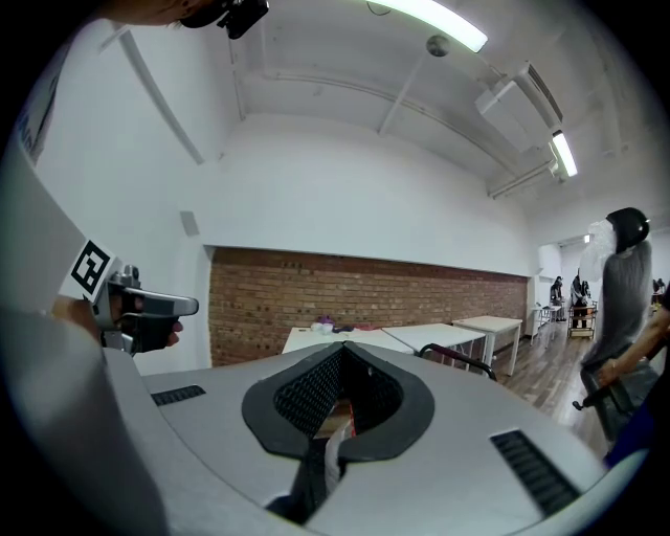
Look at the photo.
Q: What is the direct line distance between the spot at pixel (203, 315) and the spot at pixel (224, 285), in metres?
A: Estimated: 0.347m.
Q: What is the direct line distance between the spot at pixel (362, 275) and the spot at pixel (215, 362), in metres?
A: Estimated: 1.689m.
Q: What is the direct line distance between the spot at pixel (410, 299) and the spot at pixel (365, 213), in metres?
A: Estimated: 1.011m.
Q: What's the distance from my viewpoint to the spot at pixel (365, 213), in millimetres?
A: I'd say 1448mm.
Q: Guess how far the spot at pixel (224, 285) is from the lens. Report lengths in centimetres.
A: 125.8cm.
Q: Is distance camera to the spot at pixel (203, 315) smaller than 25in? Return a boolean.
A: false
